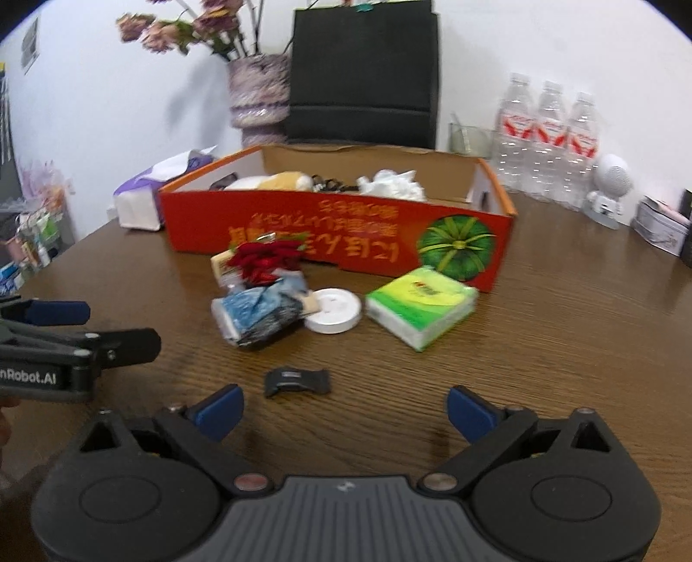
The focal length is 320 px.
Comparing the spot at (153, 352) and the spot at (571, 105), the more distant object is the spot at (571, 105).
From where the picture was taken, the spot at (356, 449) is about 14.9 centimetres away.
Of the spot at (323, 89) and the spot at (199, 262), the more remote from the camera is the spot at (323, 89).
The picture puts the spot at (345, 525) at a depth of 4.5 centimetres.
The spot at (219, 429) has a depth from the camera of 10.7 centimetres.
